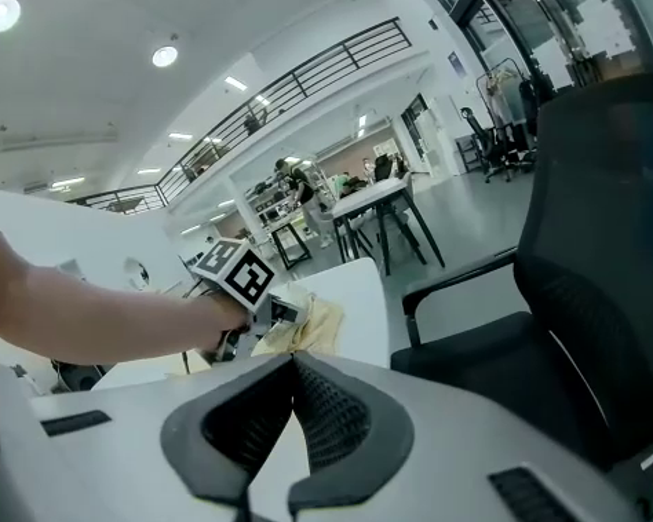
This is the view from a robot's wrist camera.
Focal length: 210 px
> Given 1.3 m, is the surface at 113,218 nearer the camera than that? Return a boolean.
False
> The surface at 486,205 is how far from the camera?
~2.22 m
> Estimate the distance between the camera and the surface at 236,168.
~4.50 m
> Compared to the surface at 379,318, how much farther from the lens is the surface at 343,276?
~0.23 m
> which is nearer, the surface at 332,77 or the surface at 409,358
The surface at 409,358
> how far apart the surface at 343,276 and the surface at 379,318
~0.24 m
